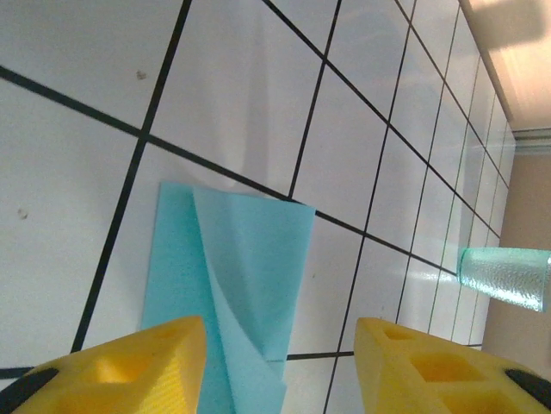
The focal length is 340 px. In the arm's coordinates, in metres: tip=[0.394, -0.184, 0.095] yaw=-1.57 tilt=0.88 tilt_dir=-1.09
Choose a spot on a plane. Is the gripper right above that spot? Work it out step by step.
Plane: at (237, 267)
Where the gripper would land: (139, 273)
Error right in the picture ≈ 0.056 m
Error up in the picture ≈ -0.008 m
Picture right, in the arm's axes = (cos(yaw), sin(yaw)) = (cos(-1.57), sin(-1.57)) = (0.001, -1.000)
Picture up, in the arm's axes = (-sin(yaw), cos(yaw)) = (1.000, 0.001)
Move = error right · picture right + error up · picture up = 0.056 · (0.001, -1.000) + (-0.008) · (1.000, 0.001) = (-0.008, -0.056) m
Target = tip + move = (0.394, -0.184) + (-0.008, -0.056) = (0.386, -0.240) m
Length of the move = √((-0.008)² + (-0.056)²) = 0.057 m
Lined up (within 0.02 m)? 0.057 ≥ 0.02, so no
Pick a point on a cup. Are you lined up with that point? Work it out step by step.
Cup: at (508, 276)
Where the gripper would land: (139, 273)
Error right in the picture ≈ 0.433 m
Error up in the picture ≈ -0.082 m
Picture right, in the arm's axes = (cos(yaw), sin(yaw)) = (cos(-1.57), sin(-1.57)) = (0.001, -1.000)
Picture up, in the arm's axes = (-sin(yaw), cos(yaw)) = (1.000, 0.001)
Move = error right · picture right + error up · picture up = 0.433 · (0.001, -1.000) + (-0.082) · (1.000, 0.001) = (-0.082, -0.433) m
Target = tip + move = (0.394, -0.184) + (-0.082, -0.433) = (0.312, -0.617) m
Length of the move = √((-0.082)² + (-0.433)²) = 0.441 m
Lined up (within 0.02 m)? 0.441 ≥ 0.02, so no
